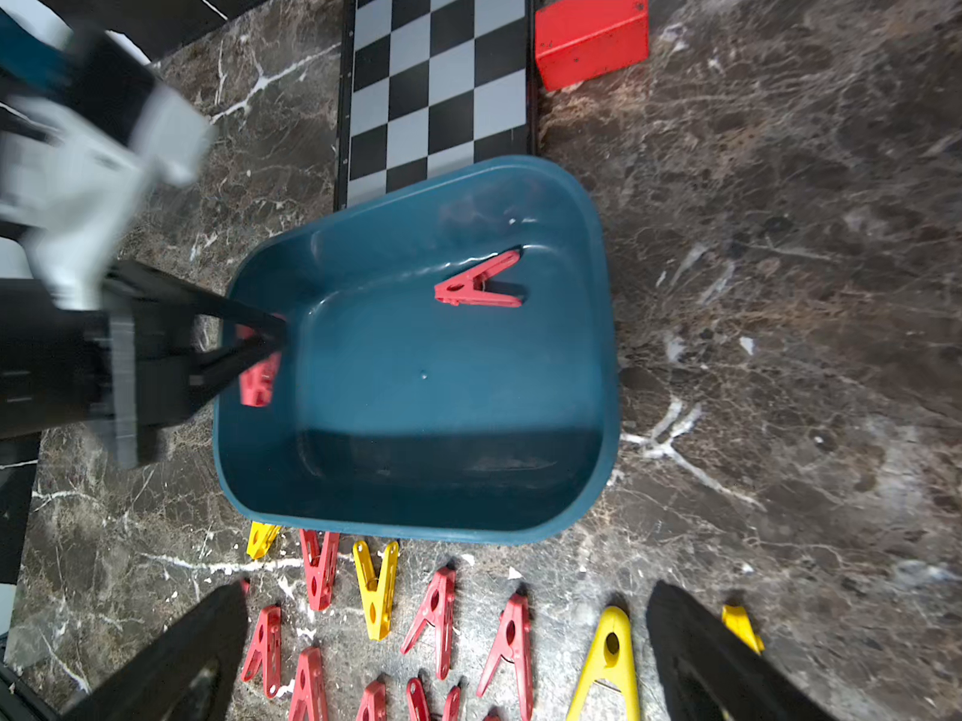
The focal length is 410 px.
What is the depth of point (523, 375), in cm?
24.0
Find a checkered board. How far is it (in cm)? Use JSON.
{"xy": [439, 83], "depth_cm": 26.0}
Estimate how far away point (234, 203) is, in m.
0.394
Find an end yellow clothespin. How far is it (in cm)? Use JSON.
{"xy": [740, 617], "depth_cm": 17.8}
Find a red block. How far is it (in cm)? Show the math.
Pixel: (591, 36)
Endpoints: (535, 45), (648, 42)
Size in pixels = √((648 − 535)² + (45 − 42)²) = 113 px
Actual size ≈ 6.0 cm
Depth = focal length × actual size ÷ size in pixels = 410 × 6.0 ÷ 113 = 21.8 cm
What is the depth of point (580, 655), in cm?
21.4
